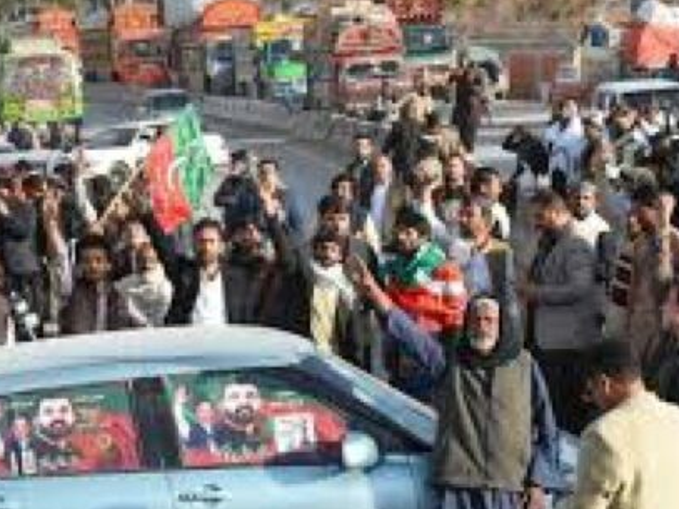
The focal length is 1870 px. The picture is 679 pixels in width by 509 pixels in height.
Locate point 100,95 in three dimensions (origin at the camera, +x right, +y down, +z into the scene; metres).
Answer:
(-9.73, -6.46, 76.17)

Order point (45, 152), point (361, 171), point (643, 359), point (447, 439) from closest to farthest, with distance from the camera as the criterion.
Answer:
point (447, 439) < point (643, 359) < point (361, 171) < point (45, 152)

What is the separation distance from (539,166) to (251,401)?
1269 cm

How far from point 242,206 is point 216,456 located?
690cm

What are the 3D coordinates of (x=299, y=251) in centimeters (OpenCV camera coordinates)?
(-24, -2, 1105)

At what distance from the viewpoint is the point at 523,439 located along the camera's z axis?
6.73m

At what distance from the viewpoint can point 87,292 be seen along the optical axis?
10.1 metres

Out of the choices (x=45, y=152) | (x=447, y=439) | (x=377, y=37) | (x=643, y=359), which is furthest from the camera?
(x=377, y=37)

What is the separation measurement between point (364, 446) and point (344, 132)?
31.2 meters

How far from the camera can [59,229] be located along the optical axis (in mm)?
14446

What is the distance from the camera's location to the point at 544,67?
6711 cm

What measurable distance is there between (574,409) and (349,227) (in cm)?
185

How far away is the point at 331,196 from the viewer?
11.6 meters

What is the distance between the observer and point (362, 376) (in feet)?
24.6

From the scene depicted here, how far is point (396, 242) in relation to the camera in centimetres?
929

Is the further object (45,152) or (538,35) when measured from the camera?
(538,35)

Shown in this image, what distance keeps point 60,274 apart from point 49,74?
36665 millimetres

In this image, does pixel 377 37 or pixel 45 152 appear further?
pixel 377 37

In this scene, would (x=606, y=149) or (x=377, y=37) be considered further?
(x=377, y=37)

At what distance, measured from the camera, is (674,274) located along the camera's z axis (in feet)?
29.8

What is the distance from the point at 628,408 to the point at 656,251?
3.48 metres

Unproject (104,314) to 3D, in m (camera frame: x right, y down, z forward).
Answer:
(-1.26, 0.32, 10.03)

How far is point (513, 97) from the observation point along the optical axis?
221 feet
